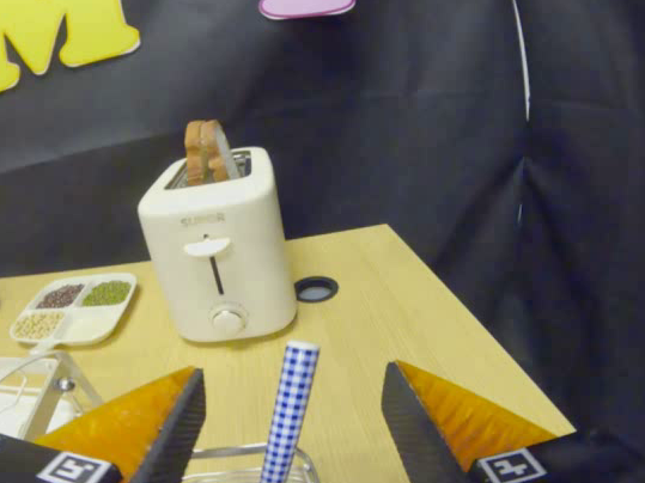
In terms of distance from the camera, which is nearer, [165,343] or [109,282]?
[165,343]

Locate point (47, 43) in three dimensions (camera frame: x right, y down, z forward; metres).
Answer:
(-0.460, -0.382, 0.438)

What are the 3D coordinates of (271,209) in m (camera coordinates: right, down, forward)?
(-0.042, -0.030, 0.316)

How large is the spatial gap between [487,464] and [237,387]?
275 millimetres

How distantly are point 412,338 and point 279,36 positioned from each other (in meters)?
0.540

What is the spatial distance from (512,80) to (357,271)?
55.0 cm

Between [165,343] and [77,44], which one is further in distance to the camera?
[77,44]

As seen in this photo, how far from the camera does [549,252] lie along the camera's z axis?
2.241 ft

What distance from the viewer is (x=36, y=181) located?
0.530 meters

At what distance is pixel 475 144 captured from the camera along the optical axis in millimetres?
677

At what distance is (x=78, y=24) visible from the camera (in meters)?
0.442

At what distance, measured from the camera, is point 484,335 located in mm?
328

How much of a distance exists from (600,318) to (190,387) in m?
0.708

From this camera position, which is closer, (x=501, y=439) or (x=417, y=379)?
(x=501, y=439)

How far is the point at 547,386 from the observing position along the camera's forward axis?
0.697 m

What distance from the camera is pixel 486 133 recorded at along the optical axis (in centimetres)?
67.2

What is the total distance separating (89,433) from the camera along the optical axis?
8.4 cm

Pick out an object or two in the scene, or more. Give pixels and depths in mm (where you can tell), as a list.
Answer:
- wooden table (403, 310): 394 mm
- spoon (284, 429)
- white toaster (218, 256): 306 mm
